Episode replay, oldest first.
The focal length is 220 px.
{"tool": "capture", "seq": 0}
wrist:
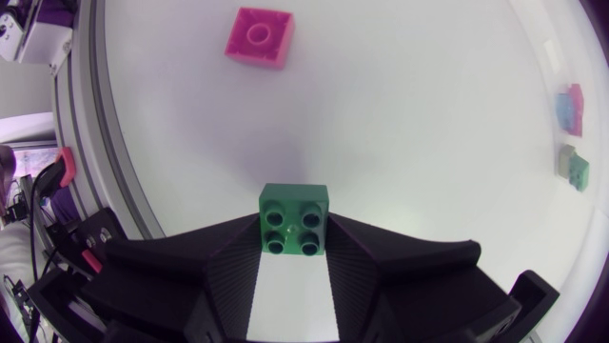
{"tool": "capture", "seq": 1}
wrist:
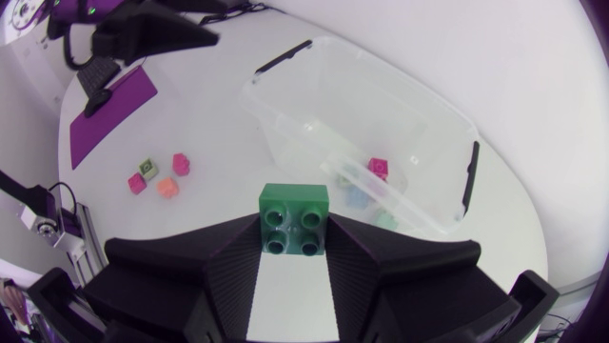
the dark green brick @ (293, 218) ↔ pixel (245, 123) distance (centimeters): 36.4
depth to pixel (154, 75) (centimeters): 52.1
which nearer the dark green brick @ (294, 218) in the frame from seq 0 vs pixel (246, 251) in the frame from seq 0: pixel (246, 251) in the frame from seq 0
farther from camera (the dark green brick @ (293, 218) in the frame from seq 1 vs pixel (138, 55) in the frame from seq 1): pixel (138, 55) in the frame from seq 1
